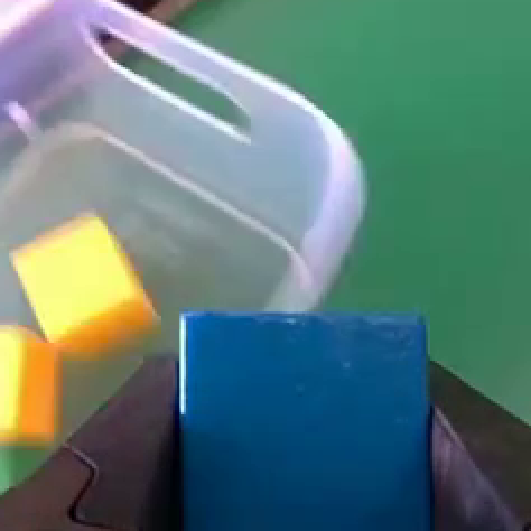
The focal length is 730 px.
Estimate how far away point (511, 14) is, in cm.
26.5
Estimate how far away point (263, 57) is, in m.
0.275
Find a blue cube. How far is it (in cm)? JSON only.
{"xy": [308, 487], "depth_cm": 8.1}
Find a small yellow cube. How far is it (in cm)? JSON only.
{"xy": [88, 296], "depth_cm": 21.2}
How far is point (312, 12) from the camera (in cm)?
27.8
